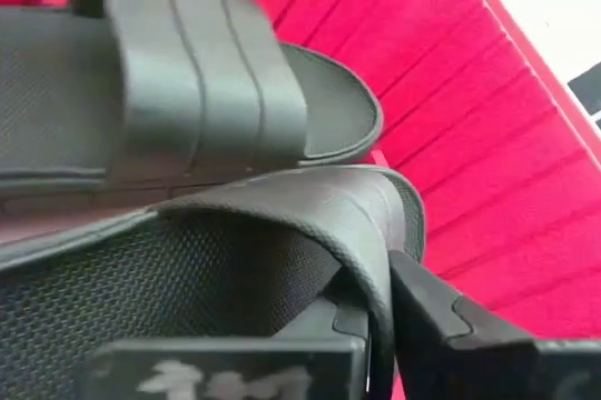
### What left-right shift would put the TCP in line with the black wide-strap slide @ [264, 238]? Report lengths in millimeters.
36 to the left

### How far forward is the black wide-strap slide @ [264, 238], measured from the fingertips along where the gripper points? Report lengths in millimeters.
12

